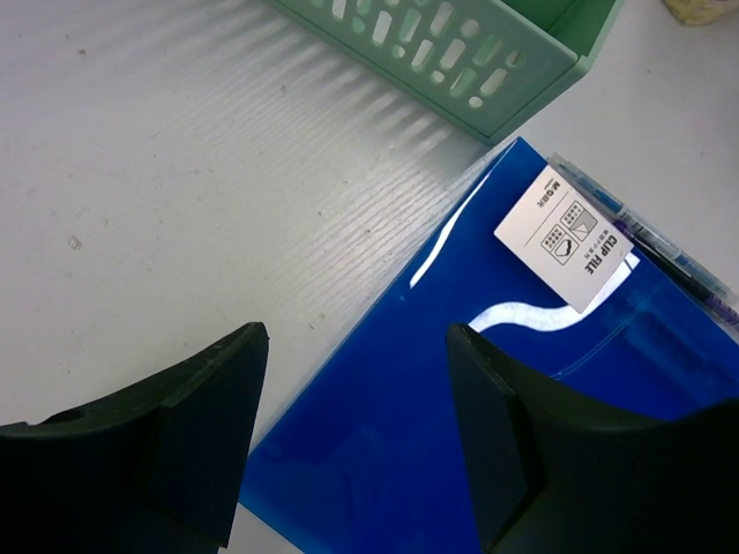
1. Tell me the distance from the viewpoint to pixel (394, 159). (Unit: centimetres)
25.1 centimeters
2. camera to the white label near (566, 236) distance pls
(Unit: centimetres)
25.0 centimeters
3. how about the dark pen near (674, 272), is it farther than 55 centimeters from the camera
no
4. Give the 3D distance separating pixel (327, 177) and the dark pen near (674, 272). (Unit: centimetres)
21.8 centimeters
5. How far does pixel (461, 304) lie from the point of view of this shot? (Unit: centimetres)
24.7 centimeters
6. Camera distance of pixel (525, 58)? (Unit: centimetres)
19.0 centimeters
